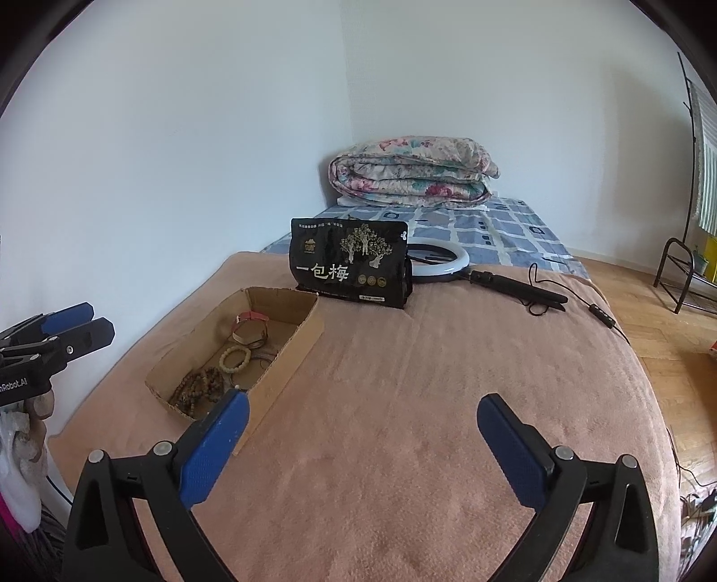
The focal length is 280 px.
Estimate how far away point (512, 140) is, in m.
1.182
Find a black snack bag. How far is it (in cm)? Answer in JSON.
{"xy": [352, 259], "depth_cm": 49.3}
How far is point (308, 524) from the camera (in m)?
0.202
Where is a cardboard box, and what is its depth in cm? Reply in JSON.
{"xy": [195, 352], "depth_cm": 37.9}
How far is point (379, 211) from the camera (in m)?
1.113
